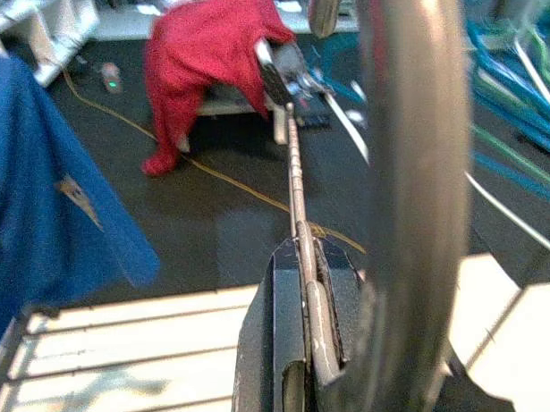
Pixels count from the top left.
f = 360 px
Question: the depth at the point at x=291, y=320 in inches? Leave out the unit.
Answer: 2.7

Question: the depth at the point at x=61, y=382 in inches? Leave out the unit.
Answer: 33.3

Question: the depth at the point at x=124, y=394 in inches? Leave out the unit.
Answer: 33.0

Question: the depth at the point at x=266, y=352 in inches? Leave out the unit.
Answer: 2.6

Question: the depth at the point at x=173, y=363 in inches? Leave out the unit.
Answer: 35.0

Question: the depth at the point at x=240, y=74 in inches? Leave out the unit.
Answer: 48.8

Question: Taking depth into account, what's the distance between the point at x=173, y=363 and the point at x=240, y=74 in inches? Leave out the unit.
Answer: 36.0

